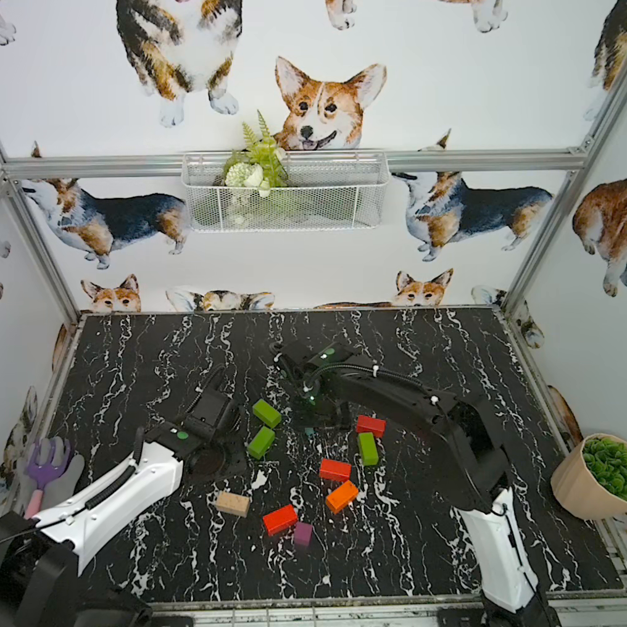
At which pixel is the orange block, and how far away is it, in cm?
(343, 497), 88.7 cm
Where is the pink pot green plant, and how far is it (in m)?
(582, 477), 0.814 m
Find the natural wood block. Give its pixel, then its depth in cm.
(235, 504), 87.8 cm
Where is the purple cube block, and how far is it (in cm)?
(304, 531), 86.7 cm
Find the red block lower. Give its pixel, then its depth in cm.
(277, 521), 86.2 cm
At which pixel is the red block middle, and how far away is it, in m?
(332, 470), 0.926 m
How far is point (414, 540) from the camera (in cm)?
86.1
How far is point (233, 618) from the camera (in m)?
0.78
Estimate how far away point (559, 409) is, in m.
1.10
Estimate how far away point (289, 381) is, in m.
0.80
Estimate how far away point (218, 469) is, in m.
0.74
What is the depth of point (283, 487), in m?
0.93
